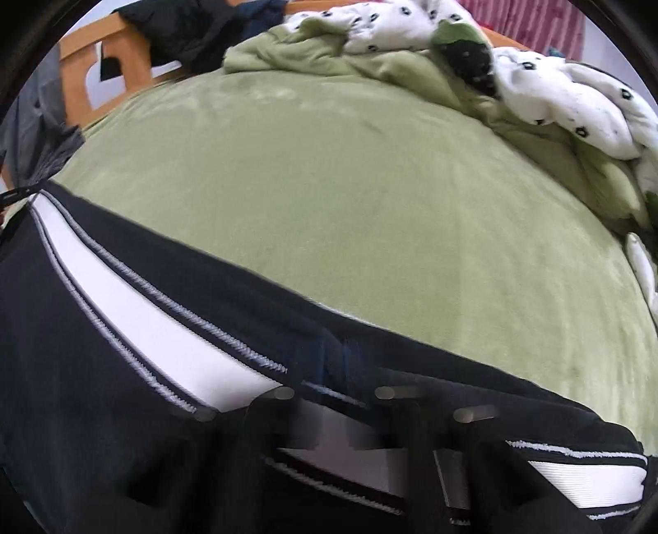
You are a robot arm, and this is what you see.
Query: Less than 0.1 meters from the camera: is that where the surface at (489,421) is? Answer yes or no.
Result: yes
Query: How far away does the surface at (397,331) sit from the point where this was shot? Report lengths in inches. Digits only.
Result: 5.3
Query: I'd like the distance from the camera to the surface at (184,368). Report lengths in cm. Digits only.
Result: 10.8
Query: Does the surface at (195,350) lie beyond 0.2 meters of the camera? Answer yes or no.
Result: no
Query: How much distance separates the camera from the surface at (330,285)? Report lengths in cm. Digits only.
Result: 14.6
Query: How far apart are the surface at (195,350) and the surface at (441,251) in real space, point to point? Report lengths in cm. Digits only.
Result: 16.6
